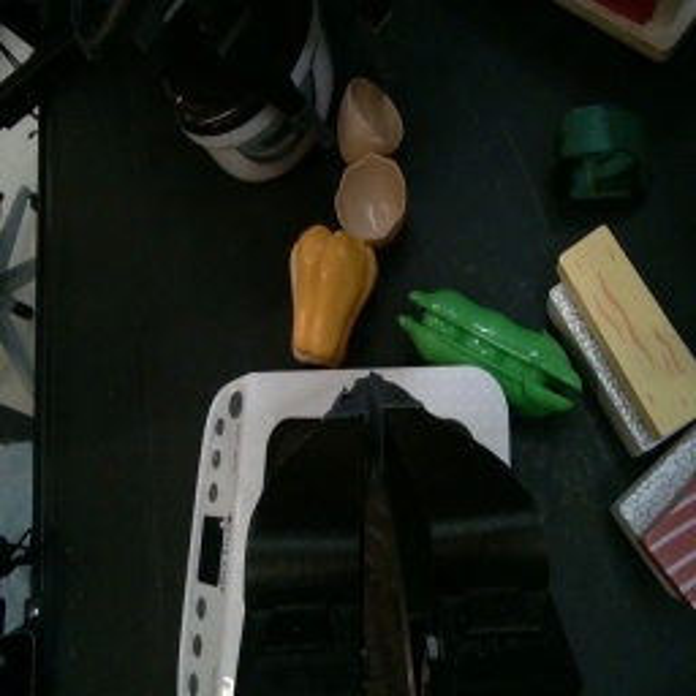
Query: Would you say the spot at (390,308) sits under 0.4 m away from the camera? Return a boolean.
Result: True
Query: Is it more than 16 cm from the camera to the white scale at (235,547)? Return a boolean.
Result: True
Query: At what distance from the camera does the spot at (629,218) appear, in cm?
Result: 22.0 cm.
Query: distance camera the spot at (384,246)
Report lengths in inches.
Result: 10.0 in.
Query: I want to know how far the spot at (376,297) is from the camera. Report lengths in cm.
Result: 25.7 cm.
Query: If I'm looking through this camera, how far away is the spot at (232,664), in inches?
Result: 8.5 in.
